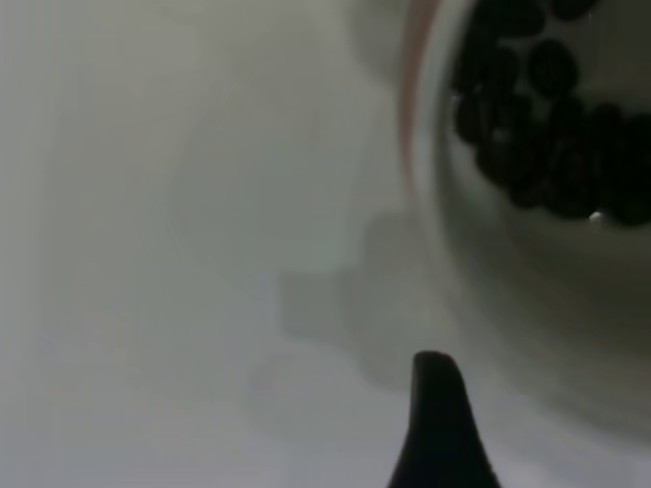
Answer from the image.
**How far off is the point at (376, 121) from whoever took this picture? Round it. Use a full sentence.**
The distance from the camera to the point at (376, 121) comes out to 18 cm.

**Estimate, in the real 3D scene, the distance from the point at (506, 62) to the point at (199, 176). Round it. Use a full sentence.**
The estimated distance from the point at (199, 176) to the point at (506, 62) is 10 cm.

**Checking: how far is the point at (354, 16) from the point at (137, 260)? Round it. Use a full sentence.**
From the point at (354, 16) to the point at (137, 260) it is 11 cm.

**distance from camera to the point at (252, 378)? Round it. Use a full sentence.**
From the look of it, the point at (252, 378) is 22 cm from the camera.

**For this image, determine the depth of the point at (354, 16). Round it. Use a full sentence.**
The point at (354, 16) is at a depth of 17 cm.

**What's the length of the vector from the point at (310, 99) to the point at (376, 121)? Round it. Use a full sentence.**
The point at (310, 99) and the point at (376, 121) are 2 cm apart.

**I wonder if the point at (310, 99) is further away from the camera than the point at (137, 260).**
no

